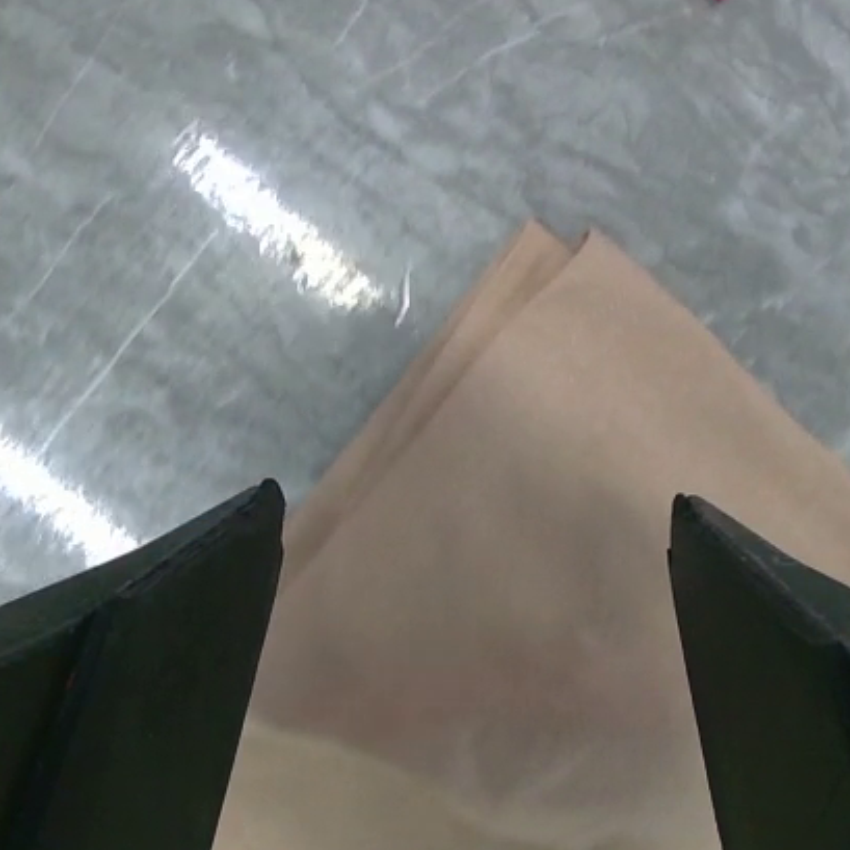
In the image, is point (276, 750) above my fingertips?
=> No.
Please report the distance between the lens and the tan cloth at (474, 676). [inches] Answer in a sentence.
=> I'd say 8.1 inches.
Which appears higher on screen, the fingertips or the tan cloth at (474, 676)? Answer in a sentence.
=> The fingertips are higher in the 2D image.
